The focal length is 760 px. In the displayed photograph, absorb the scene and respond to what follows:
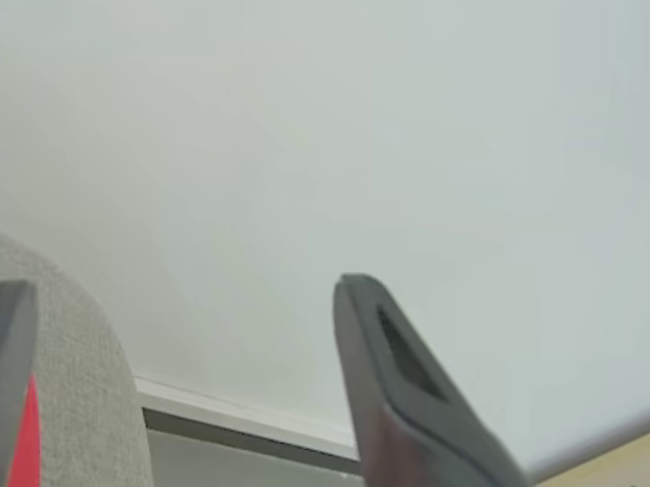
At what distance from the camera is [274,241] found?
55.5cm

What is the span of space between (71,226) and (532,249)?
0.355m

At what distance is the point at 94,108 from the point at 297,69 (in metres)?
0.122

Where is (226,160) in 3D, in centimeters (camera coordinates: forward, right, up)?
(48.8, -6.5, 5.4)

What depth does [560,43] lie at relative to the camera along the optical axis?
1.573 feet

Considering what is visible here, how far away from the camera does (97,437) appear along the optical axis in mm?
280

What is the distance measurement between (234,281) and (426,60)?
21.8cm

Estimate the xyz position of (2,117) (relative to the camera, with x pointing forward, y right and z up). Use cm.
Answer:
(42.4, -18.9, 7.5)

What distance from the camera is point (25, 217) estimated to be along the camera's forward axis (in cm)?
48.2

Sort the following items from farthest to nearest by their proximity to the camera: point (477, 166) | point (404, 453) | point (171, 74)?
point (477, 166), point (171, 74), point (404, 453)

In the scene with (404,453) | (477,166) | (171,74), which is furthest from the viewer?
(477,166)

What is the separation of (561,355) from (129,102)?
0.503 meters

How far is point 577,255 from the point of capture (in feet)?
2.096

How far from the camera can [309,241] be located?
56.4 centimetres

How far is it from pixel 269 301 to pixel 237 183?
0.437ft

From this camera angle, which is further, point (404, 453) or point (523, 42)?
point (523, 42)

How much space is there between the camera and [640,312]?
0.723 meters

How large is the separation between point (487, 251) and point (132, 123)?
0.302 m

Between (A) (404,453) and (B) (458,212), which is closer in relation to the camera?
(A) (404,453)

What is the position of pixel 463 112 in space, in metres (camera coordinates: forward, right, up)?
(0.505, 0.086, 0.084)

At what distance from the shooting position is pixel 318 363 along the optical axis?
2.269 ft

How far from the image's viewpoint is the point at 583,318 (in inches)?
28.07
